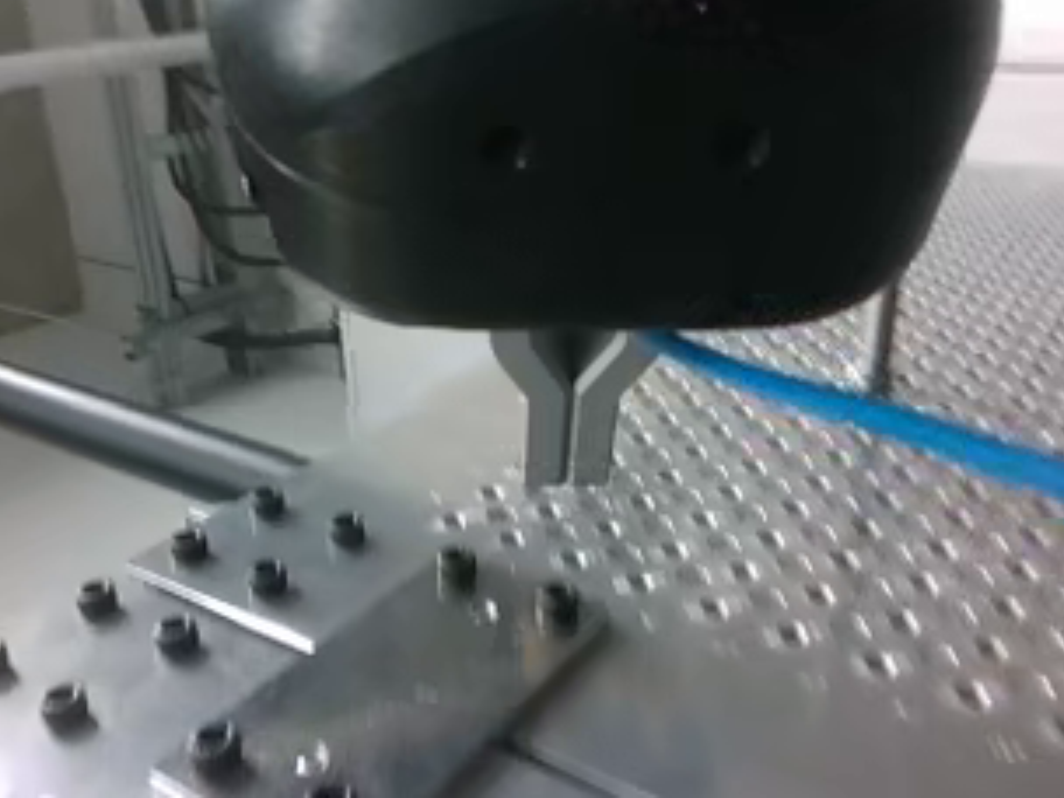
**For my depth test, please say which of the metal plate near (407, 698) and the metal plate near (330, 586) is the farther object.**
The metal plate near (330, 586).

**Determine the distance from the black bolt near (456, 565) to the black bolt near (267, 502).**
7.2 cm.

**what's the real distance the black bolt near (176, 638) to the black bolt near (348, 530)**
6.0 cm.

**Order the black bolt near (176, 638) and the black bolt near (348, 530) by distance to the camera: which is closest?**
The black bolt near (176, 638).

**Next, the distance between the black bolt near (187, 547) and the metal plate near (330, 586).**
4.2 cm.

